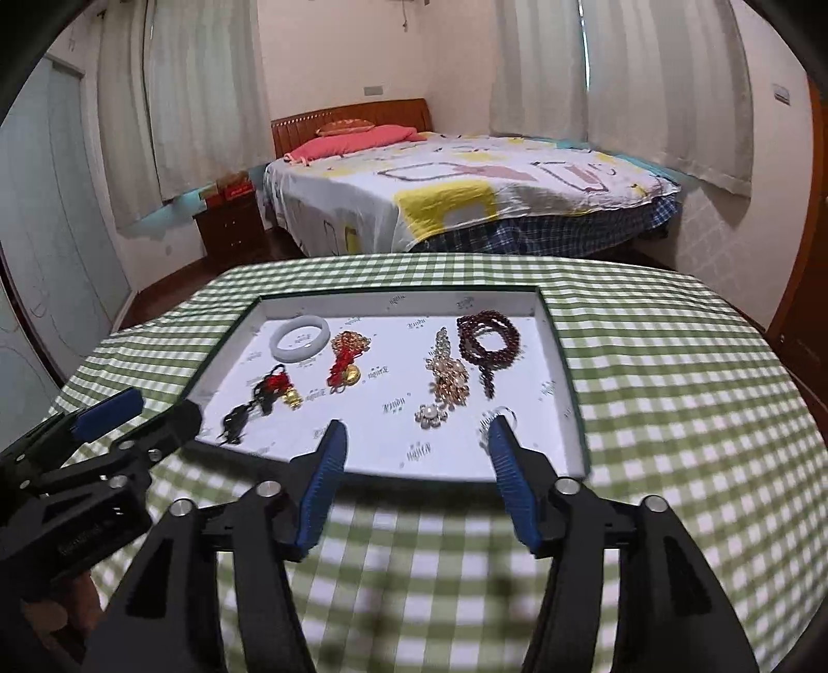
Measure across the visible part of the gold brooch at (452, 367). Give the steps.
True size ~ 2.9 cm
Edge pixels: (432, 372), (464, 365)
Apparent size = sqrt((464 - 432)**2 + (372 - 365)**2) = 33 px
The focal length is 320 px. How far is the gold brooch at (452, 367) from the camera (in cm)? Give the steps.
Distance = focal length * true size / apparent size = 320 * 2.9 / 33 = 28.1 cm
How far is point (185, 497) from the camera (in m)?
0.187
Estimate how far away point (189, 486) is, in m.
0.194
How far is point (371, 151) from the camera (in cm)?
154.4
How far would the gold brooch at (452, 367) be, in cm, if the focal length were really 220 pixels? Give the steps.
Distance = focal length * true size / apparent size = 220 * 2.9 / 33 = 19.3 cm
